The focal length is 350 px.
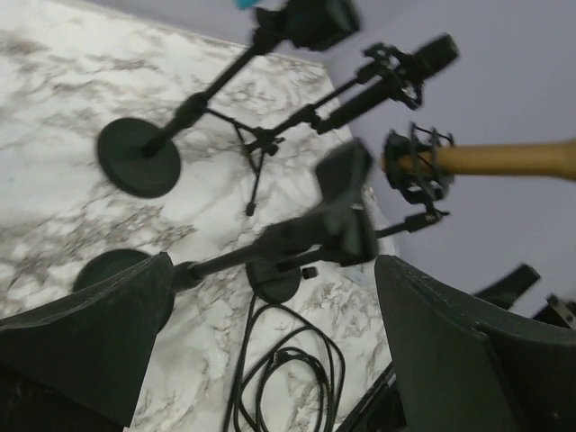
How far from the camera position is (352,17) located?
263mm

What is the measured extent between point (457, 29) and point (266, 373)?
0.793 metres

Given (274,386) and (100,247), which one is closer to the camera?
(100,247)

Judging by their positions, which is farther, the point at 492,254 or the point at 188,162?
the point at 492,254

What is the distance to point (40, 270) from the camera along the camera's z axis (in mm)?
345

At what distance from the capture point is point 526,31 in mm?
692

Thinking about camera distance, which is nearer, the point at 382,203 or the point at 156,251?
the point at 156,251

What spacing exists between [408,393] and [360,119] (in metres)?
0.903

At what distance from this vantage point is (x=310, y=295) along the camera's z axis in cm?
62.2

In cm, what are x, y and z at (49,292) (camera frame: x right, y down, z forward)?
(-23.8, 7.1, 34.5)

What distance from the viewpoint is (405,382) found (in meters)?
0.114

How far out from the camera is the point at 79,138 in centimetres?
41.1

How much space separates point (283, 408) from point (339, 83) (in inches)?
31.39

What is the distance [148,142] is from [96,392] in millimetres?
386

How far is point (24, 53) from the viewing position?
39.5 centimetres

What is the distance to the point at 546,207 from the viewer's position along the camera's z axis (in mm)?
728

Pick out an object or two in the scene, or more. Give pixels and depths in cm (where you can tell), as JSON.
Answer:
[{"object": "gold microphone", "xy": [504, 158], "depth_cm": 34.9}, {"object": "empty clip stand", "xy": [337, 211], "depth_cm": 18.2}, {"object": "teal microphone", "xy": [243, 3]}]

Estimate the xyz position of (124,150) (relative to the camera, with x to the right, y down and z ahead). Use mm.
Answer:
(-203, -85, 429)
